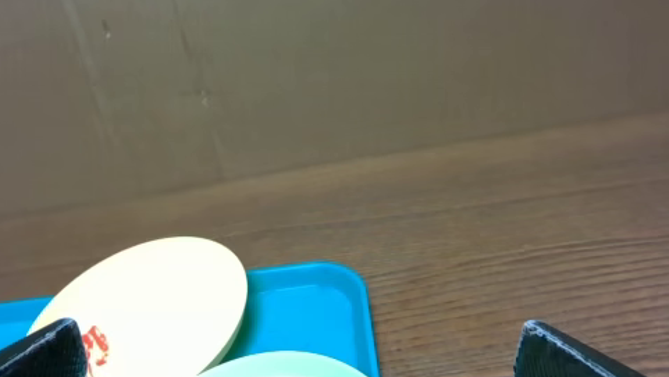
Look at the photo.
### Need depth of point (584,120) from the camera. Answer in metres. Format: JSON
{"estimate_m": 0.623}

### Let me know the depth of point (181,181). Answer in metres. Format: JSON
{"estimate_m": 0.650}

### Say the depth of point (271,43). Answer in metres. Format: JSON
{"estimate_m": 0.571}

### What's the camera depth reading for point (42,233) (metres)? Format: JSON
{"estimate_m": 0.594}

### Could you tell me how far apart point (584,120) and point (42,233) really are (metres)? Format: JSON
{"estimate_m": 0.753}

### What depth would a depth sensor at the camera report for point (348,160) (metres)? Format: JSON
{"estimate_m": 0.637}

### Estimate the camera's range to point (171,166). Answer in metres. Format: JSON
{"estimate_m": 0.640}

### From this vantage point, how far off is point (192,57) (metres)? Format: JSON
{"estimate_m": 0.575}

